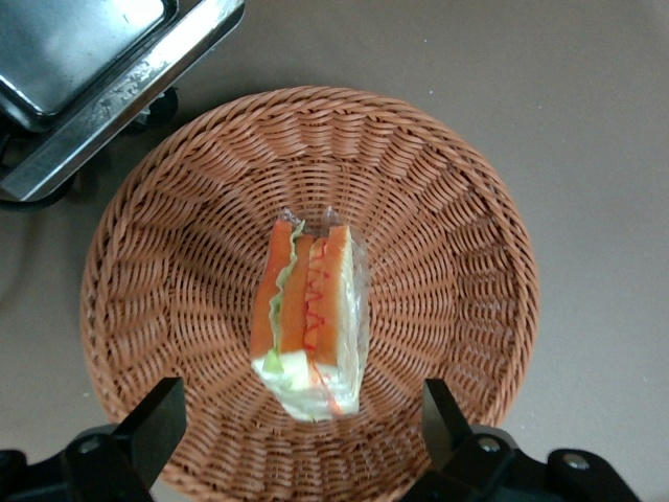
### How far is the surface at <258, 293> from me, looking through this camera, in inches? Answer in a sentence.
Its depth is about 8.7 inches.

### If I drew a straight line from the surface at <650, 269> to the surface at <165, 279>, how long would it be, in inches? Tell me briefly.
About 15.5 inches apart.

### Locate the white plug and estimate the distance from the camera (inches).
I don't see the white plug anywhere in the frame.

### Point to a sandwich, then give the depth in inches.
<307, 318>, 7.7 inches

